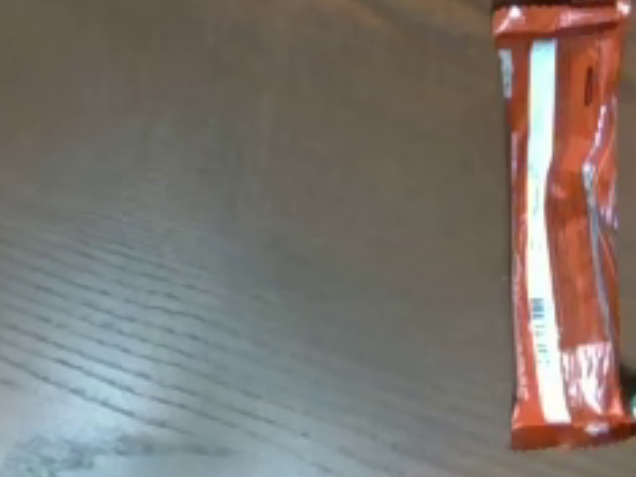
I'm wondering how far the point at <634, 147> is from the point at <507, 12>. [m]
Somewhere around 0.077 m.
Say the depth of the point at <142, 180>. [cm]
It's roughly 35.1 cm from the lens.
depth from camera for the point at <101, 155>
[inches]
The camera is 13.7 in from the point at <101, 155>.
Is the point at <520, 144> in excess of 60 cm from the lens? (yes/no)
No
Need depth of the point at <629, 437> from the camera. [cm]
Close to 36.9 cm.
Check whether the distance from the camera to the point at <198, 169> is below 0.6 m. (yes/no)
Yes
